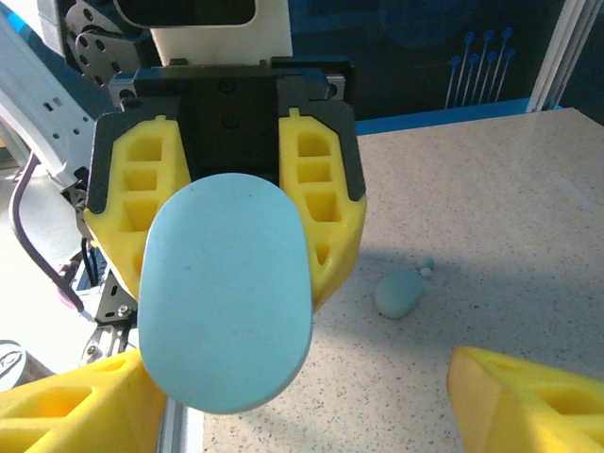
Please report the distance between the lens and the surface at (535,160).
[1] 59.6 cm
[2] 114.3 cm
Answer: 1
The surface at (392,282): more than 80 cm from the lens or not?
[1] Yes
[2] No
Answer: 2
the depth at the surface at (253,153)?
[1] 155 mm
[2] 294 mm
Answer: 1
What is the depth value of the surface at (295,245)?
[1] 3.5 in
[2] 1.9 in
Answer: 1
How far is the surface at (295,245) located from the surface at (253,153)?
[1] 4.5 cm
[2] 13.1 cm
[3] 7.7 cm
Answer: 3
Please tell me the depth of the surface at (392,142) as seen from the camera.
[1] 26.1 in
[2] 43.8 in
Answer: 1
